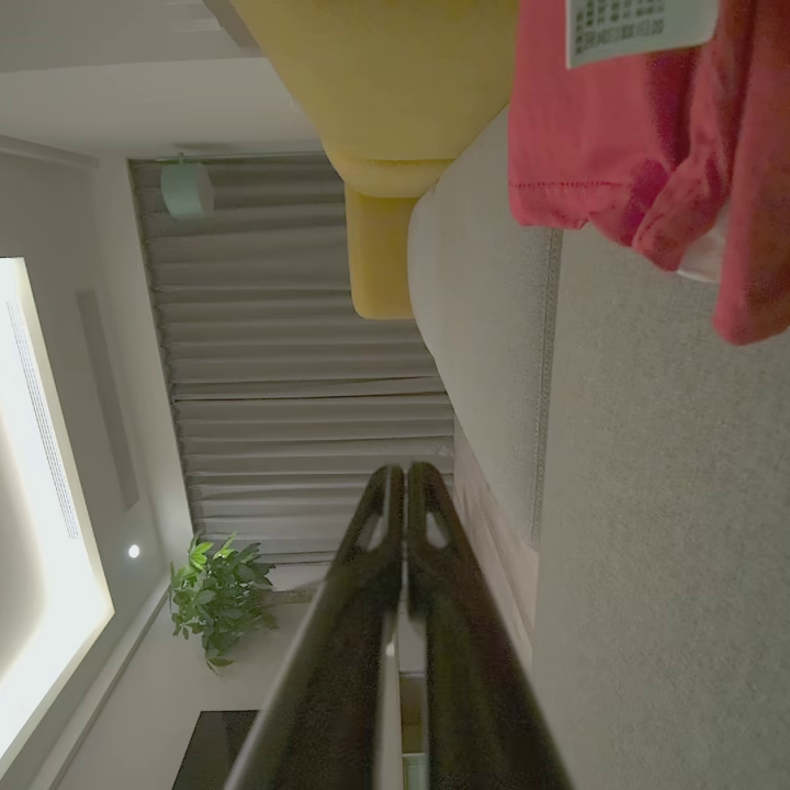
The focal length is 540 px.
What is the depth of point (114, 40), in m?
1.504
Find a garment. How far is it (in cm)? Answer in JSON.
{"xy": [659, 135], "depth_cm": 14.2}
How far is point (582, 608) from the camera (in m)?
0.319
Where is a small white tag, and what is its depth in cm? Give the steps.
Position in the image: (616, 29)
Edges: (567, 34), (712, 34)
Apparent size = 712 - 567 = 145 px
Actual size ≈ 3.2 cm
Depth = focal length * actual size / apparent size = 540 * 3.2 / 145 = 11.9 cm
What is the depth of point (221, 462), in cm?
403.8
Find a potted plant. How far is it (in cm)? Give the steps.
Position in the image: (221, 585)
Edges: (219, 547), (227, 665)
Apparent size = sqrt((227 - 219)^2 + (665 - 547)^2) = 118 px
Actual size ≈ 74.1 cm
Depth = focal length * actual size / apparent size = 540 * 74.1 / 118 = 339.1 cm
